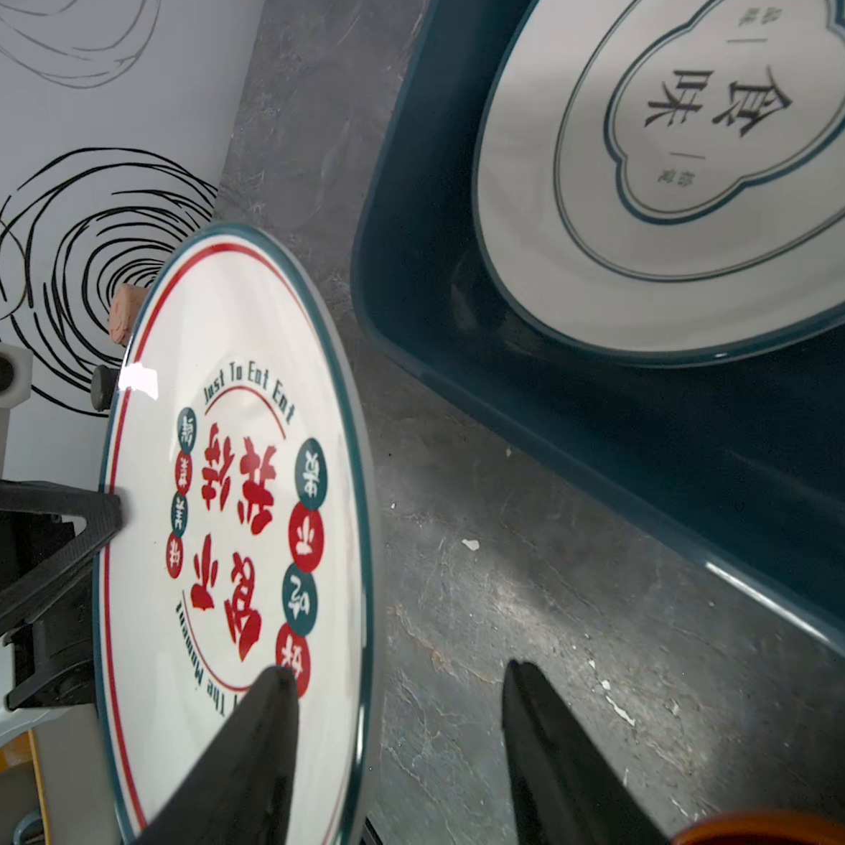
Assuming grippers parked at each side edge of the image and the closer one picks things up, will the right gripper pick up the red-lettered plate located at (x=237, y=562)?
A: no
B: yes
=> A
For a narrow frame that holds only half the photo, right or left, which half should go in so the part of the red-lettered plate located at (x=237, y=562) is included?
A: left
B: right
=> A
